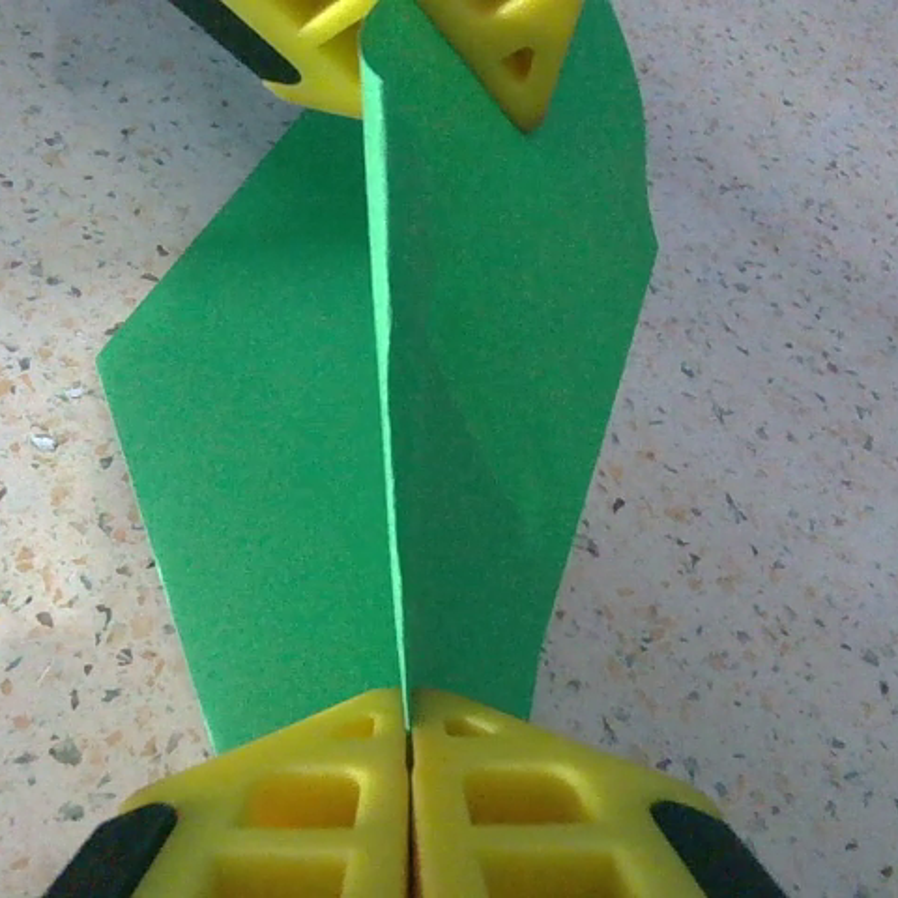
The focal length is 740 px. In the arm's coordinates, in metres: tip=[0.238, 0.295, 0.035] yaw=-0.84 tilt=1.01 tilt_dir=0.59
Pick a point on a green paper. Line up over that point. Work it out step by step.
Green paper: pixel (238, 375)
Where the gripper would land: (374, 759)
Offset right in the image ≈ -0.028 m
Offset up in the image ≈ 0.066 m
Image right, in the arm's axes = (cos(yaw), sin(yaw)) = (cos(-0.84), sin(-0.84)) = (0.667, -0.745)
Image up, in the arm's axes = (-sin(yaw), cos(yaw)) = (0.745, 0.667)
Move = offset right × image right + offset up × image up = -0.028 × (0.667, -0.745) + 0.066 × (0.745, 0.667) = (0.030, 0.065) m
New position = tip + move = (0.238, 0.295) + (0.030, 0.065) = (0.268, 0.360) m
Length of the move = √(0.030² + 0.065²) = 0.072 m
Lined up before the move (within 0.02 m)? 0.072 ≥ 0.02, so no
